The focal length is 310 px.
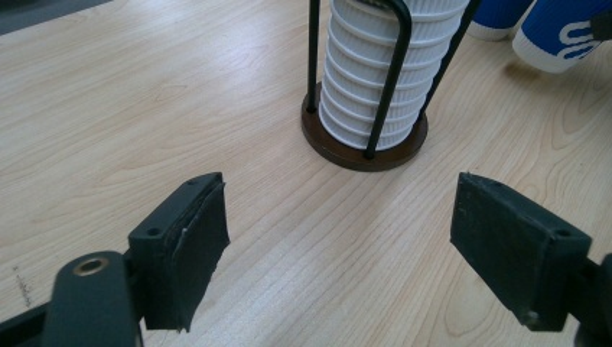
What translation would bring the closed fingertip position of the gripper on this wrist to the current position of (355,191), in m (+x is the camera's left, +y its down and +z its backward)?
(-0.027, 0.006, -0.121)

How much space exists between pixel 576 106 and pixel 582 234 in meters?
0.330

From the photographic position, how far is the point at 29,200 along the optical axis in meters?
0.215

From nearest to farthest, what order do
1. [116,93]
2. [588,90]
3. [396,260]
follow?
1. [396,260]
2. [116,93]
3. [588,90]

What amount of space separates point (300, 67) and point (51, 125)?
222 millimetres

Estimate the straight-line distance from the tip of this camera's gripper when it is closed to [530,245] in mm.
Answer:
61

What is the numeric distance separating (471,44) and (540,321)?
14.50 inches

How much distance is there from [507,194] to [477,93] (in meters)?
0.270

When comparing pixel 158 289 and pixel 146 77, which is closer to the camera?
pixel 158 289

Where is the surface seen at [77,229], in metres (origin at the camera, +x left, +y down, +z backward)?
(0.152, 0.037, -0.206)

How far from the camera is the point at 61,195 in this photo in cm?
21.8

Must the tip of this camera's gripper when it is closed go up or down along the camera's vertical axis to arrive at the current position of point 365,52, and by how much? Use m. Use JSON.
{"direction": "up", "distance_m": 0.077}

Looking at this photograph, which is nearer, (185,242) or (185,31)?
(185,242)

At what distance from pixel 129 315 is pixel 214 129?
225mm

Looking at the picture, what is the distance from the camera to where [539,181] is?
0.250 metres

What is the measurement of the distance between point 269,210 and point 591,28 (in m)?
0.300

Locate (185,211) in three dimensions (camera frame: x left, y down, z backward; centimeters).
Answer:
(2.9, 0.9, -7.5)

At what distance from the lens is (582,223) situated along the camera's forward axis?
0.229 metres

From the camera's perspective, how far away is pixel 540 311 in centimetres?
6.8

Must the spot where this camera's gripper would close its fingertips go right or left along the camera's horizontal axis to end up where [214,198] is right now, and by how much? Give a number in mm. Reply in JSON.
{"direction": "left", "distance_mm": 36}

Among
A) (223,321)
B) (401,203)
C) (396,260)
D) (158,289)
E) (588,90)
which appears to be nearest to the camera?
(158,289)

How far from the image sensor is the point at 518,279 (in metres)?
0.072

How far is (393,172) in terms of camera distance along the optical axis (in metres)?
0.246

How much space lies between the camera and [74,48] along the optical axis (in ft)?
1.025

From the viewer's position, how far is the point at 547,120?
0.957ft

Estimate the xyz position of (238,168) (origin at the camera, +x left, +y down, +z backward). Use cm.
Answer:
(5.2, -0.4, -24.0)
